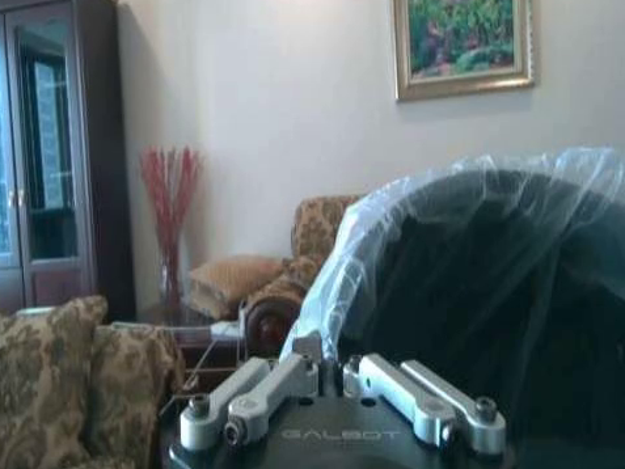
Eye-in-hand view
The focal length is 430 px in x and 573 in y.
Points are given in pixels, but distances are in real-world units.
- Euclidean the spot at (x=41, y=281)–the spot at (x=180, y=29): 1.5 m
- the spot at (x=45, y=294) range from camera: 2.5 m
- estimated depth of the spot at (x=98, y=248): 2.5 m
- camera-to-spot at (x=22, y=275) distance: 2.6 m
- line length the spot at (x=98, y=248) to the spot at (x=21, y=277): 0.5 m
